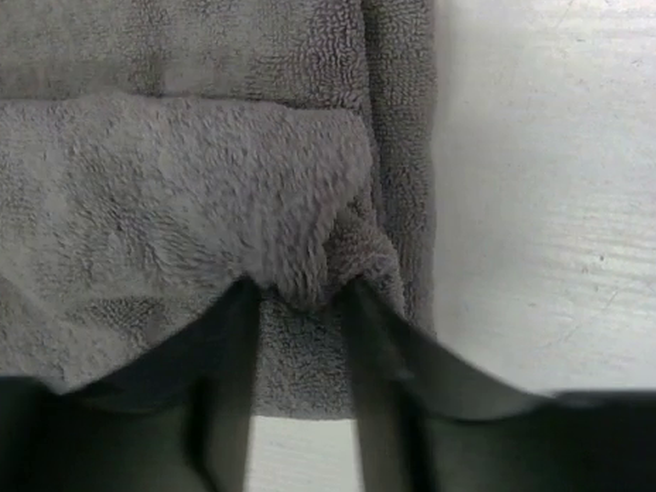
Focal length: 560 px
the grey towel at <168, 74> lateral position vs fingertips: left: 4 cm
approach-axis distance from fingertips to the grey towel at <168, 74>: 6 cm
